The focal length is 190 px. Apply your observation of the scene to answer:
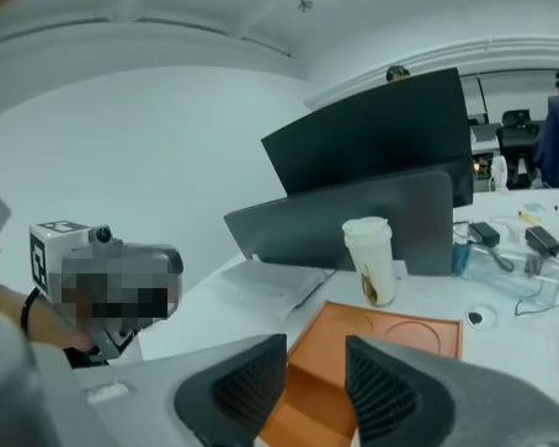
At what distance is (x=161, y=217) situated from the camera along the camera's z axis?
1.402m

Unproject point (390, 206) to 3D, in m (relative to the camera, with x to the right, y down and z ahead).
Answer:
(0.229, -0.040, 0.343)

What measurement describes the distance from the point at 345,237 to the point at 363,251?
0.049m

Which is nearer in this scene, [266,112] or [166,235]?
[166,235]

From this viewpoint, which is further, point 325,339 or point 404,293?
point 404,293

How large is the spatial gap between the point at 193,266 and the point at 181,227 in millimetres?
336

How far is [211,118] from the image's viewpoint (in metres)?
1.785

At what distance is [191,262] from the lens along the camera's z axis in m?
1.501

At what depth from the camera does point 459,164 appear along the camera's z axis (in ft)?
1.097

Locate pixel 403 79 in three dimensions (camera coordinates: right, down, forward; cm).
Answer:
(27.4, -35.8, 32.6)

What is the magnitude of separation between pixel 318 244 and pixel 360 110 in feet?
1.299

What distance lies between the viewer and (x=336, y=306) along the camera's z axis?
1.056 feet

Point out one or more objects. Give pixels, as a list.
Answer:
- orange box (395,340)

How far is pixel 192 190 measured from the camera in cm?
159.3

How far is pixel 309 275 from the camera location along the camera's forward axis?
50.6cm

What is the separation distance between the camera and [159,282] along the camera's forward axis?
149mm

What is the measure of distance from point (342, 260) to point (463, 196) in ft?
1.303

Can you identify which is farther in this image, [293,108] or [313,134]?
[293,108]
